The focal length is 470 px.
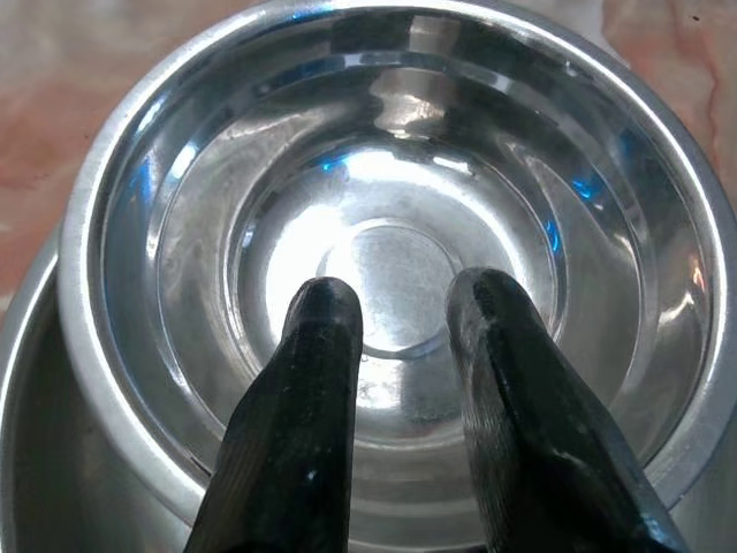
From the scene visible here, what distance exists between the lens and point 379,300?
0.465ft

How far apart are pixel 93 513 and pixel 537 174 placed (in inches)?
5.72

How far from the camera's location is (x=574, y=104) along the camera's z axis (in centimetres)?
12.8

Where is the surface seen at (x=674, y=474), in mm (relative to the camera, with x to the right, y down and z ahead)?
(56, 37, 86)

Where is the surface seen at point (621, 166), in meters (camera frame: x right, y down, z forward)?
(0.067, -0.030, 0.126)

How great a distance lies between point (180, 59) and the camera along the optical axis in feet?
0.37

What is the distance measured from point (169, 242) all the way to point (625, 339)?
4.67 inches

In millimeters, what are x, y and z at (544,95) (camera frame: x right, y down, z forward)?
(48, -51, 131)

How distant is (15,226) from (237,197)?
0.266ft

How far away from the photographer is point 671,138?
11.5 cm

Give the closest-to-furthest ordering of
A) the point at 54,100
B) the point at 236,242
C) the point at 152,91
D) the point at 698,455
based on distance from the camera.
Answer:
the point at 698,455 → the point at 152,91 → the point at 236,242 → the point at 54,100

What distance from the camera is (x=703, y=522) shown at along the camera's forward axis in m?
0.11

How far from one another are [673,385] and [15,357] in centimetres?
13.7

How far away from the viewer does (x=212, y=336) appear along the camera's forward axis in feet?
0.40

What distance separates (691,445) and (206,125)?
0.13 metres

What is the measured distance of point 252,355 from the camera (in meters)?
0.13

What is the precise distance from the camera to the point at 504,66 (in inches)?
5.13

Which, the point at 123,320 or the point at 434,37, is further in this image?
the point at 434,37

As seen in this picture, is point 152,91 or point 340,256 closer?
point 152,91

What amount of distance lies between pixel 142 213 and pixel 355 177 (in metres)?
0.06

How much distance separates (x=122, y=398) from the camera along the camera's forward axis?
85mm

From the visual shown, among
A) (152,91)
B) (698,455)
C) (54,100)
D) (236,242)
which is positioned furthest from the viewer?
(54,100)

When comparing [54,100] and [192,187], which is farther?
[54,100]
